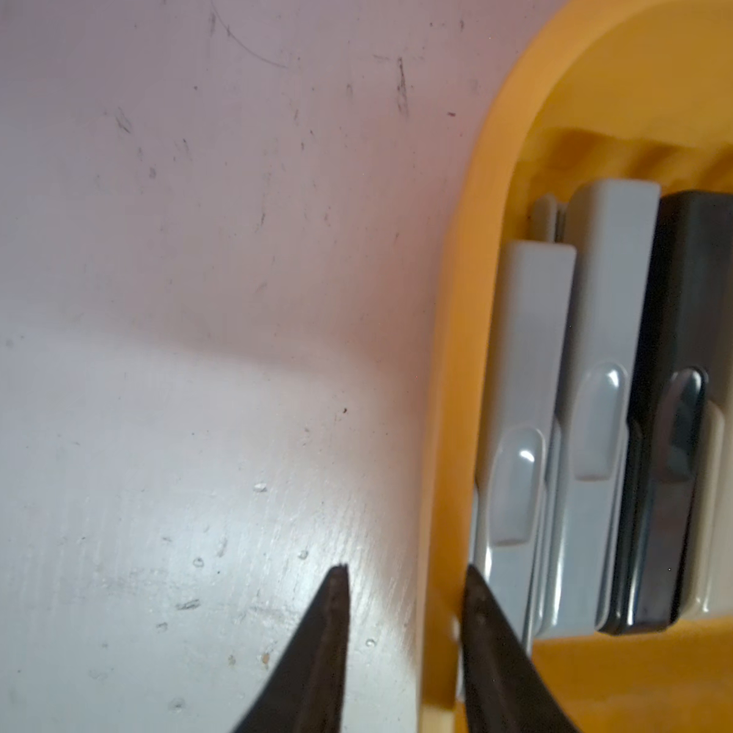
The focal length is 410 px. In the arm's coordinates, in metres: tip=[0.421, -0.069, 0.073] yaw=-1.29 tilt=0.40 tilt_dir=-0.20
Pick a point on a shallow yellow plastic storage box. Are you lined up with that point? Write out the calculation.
Shallow yellow plastic storage box: at (722, 95)
Going straight down, the gripper lands at: (399, 590)
Gap right in the picture ≈ 0.085 m
Gap up in the picture ≈ 0.112 m
Picture right, in the arm's axes = (cos(yaw), sin(yaw)) = (cos(-1.29), sin(-1.29)) = (0.277, -0.961)
Picture up, in the arm's axes = (-sin(yaw), cos(yaw)) = (0.961, 0.277)
Move = gap right × picture right + gap up × picture up = 0.085 × (0.277, -0.961) + 0.112 × (0.961, 0.277) = (0.131, -0.051) m
New position = tip + move = (0.421, -0.069) + (0.131, -0.051) = (0.552, -0.120) m
Length of the move = √(0.131² + (-0.051)²) = 0.141 m
Lined up (within 0.02 m)? 0.141 ≥ 0.02, so no
